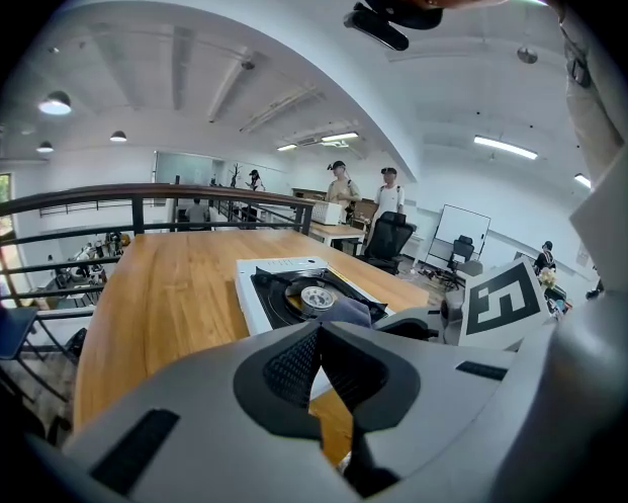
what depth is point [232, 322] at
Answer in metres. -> 0.28 metres
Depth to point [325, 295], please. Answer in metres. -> 0.31 metres
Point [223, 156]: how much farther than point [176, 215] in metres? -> 0.65 metres
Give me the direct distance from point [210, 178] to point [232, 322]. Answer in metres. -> 6.98 metres
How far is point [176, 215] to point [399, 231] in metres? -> 6.25 metres
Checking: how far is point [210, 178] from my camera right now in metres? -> 5.11 metres
